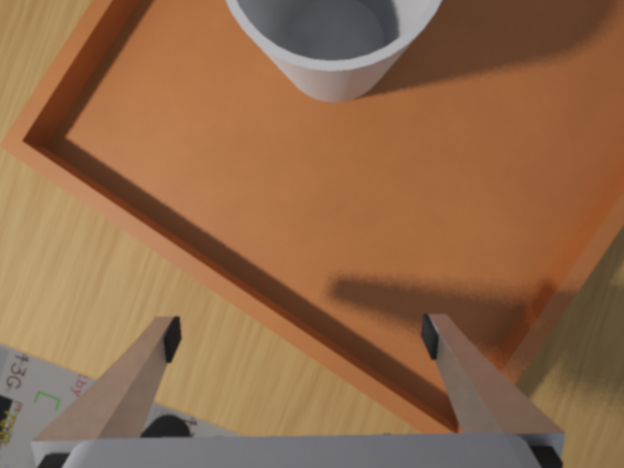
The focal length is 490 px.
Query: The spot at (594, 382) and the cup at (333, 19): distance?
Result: about 0.206 meters
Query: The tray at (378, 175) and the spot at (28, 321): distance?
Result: about 0.183 meters
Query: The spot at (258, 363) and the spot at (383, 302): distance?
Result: about 0.066 meters
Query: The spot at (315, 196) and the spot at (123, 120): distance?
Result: about 0.099 meters
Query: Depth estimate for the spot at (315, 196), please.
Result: about 0.229 meters
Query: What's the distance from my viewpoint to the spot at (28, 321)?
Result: about 0.240 meters
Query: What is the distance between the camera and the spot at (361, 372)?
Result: about 0.212 meters
